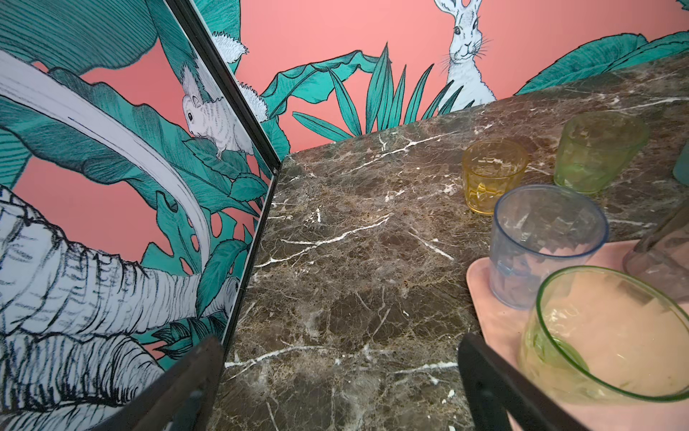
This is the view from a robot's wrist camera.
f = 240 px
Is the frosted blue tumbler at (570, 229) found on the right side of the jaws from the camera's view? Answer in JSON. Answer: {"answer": true}
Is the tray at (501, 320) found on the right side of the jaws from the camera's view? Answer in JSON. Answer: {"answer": true}
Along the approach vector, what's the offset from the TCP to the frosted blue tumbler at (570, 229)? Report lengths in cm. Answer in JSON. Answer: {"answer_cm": 14.1}
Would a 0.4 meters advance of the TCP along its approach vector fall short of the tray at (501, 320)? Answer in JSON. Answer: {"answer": false}
